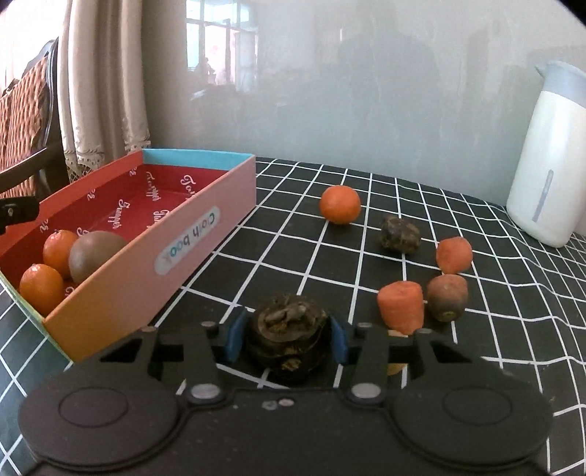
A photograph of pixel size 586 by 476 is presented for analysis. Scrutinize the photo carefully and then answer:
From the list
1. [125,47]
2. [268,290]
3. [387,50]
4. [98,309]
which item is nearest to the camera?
[98,309]

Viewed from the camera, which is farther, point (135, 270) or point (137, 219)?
point (137, 219)

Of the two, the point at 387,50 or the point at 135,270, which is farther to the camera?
the point at 387,50

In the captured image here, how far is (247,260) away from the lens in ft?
0.715

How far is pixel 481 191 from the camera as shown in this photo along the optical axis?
36.9 cm

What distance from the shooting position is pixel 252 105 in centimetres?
43.1

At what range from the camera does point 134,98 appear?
426 mm

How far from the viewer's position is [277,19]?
1.092 ft

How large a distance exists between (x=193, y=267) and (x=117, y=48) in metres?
0.534

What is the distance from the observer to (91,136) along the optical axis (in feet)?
1.342

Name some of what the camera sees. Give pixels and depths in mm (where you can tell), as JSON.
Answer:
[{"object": "brown round fruit", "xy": [96, 256], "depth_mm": 148}, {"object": "open red-lined box", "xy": [205, 205], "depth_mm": 193}, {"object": "dark wrinkled fruit", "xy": [288, 326], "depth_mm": 122}, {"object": "white jug", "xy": [549, 154]}]

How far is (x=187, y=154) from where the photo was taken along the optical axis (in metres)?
0.283

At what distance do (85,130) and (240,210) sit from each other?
432mm

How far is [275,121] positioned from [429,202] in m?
0.286

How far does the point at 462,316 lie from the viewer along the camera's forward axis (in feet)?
0.562

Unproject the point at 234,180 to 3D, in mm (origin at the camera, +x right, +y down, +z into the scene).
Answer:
(-45, -60, 227)

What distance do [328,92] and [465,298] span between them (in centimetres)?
36.8

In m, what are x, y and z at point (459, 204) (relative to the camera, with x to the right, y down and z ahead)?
(0.247, -0.066, 0.334)
